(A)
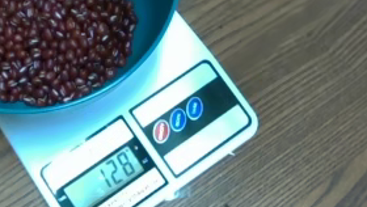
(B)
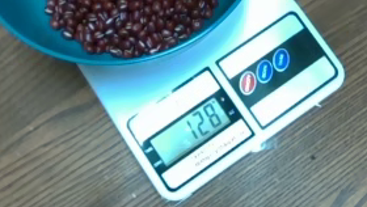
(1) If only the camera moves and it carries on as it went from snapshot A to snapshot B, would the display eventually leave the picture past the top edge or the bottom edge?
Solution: the top edge
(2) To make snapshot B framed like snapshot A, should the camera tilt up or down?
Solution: up
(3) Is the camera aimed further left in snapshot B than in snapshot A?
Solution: yes
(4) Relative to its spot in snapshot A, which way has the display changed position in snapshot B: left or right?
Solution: right
